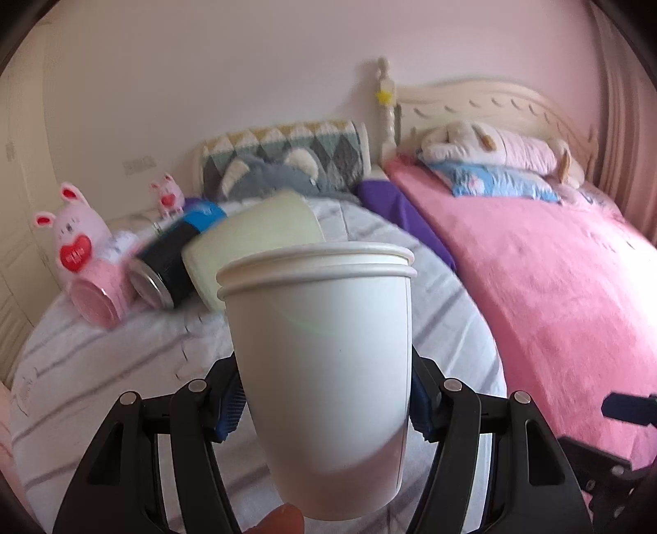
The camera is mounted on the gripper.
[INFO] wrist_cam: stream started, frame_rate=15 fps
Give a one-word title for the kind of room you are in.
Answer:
Bedroom
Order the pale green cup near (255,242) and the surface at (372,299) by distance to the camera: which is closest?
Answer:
the surface at (372,299)
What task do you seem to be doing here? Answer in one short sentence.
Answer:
I seem to be picking up or stacking paper cups with the gripper.
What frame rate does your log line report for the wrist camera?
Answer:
15 fps
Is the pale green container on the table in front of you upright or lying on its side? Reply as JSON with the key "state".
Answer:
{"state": "lying on its side"}
